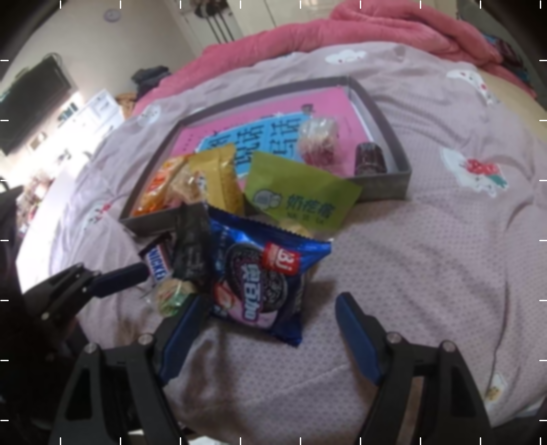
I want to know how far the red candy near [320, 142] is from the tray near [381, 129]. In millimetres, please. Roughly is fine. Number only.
74
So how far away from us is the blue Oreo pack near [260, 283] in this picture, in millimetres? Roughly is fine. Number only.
110
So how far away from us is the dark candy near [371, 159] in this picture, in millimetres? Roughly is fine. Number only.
139
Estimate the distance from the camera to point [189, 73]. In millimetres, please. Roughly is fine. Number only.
536
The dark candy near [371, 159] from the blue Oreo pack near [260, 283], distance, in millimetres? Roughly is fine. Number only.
122
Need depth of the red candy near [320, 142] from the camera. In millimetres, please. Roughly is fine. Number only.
158
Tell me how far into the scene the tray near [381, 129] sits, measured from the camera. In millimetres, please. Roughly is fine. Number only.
166
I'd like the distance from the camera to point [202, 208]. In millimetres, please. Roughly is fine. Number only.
120
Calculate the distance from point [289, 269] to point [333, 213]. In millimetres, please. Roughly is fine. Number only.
65
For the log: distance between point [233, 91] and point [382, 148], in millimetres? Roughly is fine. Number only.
352
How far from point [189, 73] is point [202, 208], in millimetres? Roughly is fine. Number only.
753
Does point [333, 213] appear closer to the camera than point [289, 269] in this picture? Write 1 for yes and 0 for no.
0
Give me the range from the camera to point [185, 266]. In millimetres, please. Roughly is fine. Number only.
110
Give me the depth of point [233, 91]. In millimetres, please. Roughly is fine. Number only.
361
